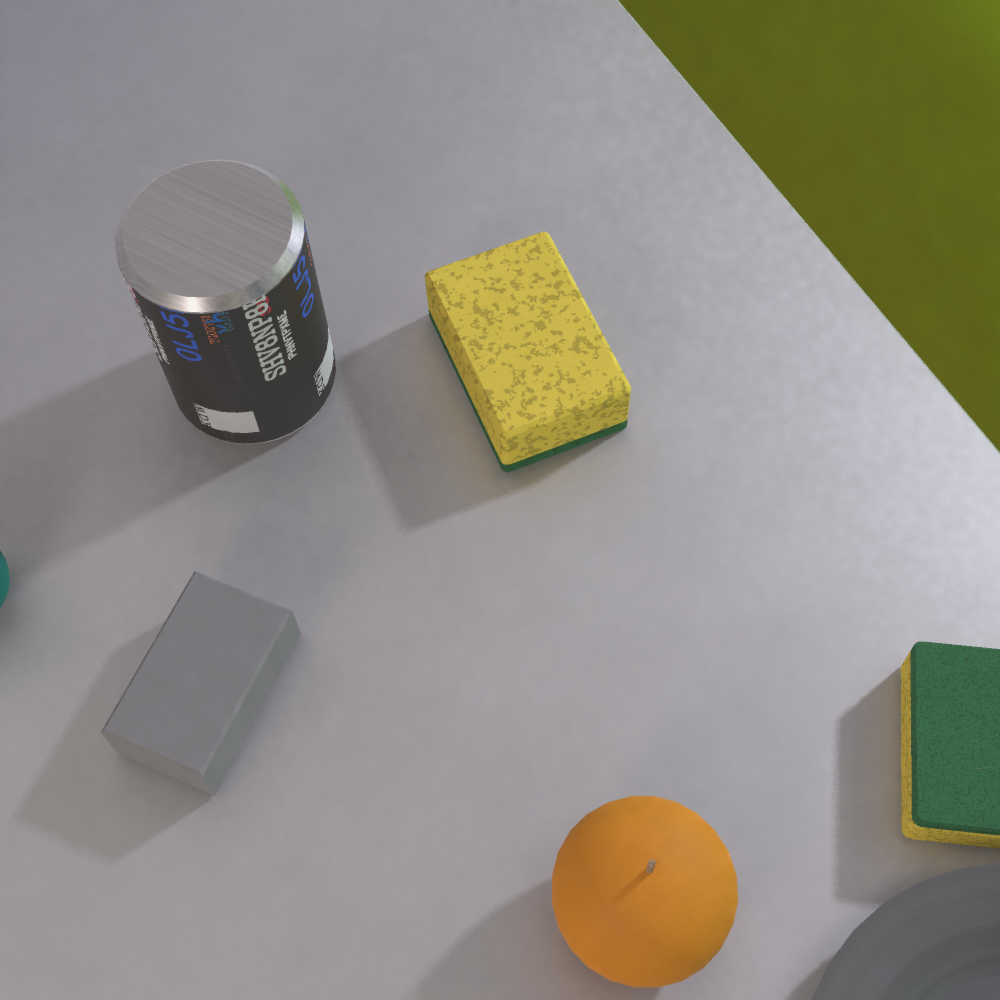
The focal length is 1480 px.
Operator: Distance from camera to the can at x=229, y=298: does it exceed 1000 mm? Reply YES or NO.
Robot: NO.
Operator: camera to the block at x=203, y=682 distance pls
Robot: About 575 mm.
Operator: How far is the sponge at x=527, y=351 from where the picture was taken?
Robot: About 634 mm.
